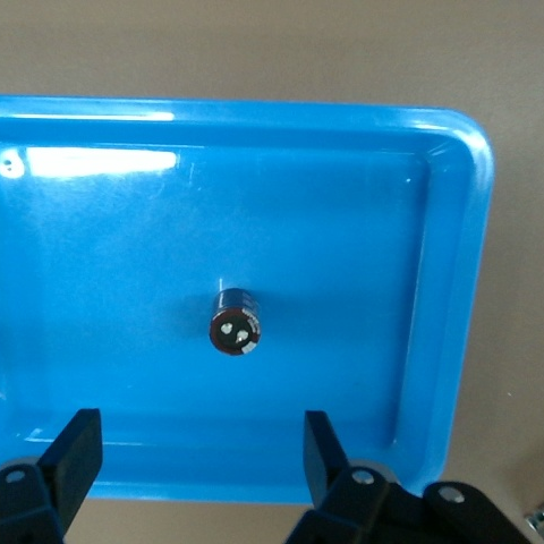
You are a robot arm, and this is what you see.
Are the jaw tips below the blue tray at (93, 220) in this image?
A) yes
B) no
A)
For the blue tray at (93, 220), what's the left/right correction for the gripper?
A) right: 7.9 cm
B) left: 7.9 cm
B)
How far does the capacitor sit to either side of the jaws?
right: 1.3 cm
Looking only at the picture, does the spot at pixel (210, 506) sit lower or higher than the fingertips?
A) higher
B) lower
B)
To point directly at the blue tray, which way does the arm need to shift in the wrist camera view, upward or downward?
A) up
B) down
A)
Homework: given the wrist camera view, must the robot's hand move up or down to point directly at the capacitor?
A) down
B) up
B)
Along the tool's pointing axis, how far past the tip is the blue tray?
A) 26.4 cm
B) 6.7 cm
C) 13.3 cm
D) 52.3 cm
C)
